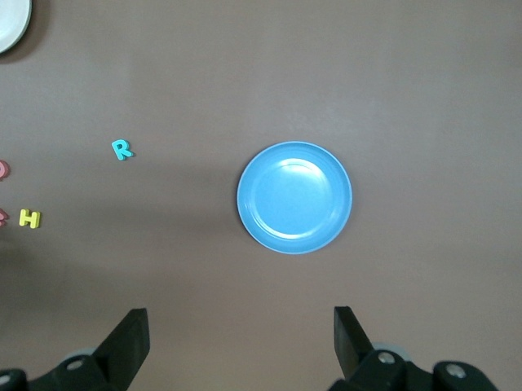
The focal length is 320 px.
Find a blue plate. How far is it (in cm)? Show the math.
Position in the image: (294, 189)
Edge pixels: (237, 197), (351, 197)
Size in the image = 351 − 237 = 114 px
Physical size ≈ 19.6 cm
Distance from the camera = focal length × physical size ÷ size in the image = 320 × 19.6 ÷ 114 = 55.0 cm
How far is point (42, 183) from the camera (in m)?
0.567
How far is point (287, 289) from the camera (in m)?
0.591
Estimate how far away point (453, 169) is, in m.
0.555
